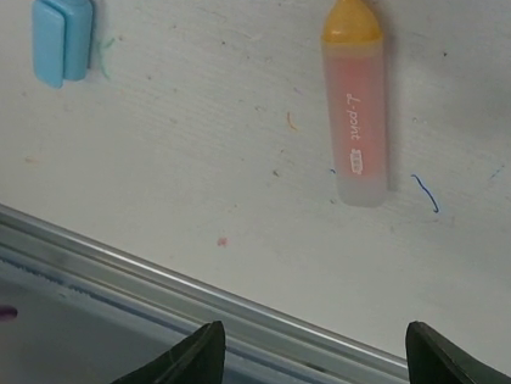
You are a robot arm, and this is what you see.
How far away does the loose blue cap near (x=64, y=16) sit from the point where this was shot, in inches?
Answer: 8.6 in, roughly.
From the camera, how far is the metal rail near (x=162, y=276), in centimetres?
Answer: Somewhere near 34.2 cm.
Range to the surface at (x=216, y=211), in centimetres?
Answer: 28.3 cm or so.
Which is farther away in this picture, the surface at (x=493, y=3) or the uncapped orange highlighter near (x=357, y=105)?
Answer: The uncapped orange highlighter near (x=357, y=105) lies farther out.
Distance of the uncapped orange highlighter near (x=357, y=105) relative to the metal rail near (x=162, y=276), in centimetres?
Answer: Straight line: 20.6 cm.
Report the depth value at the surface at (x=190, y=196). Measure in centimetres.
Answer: Roughly 28.3 cm.
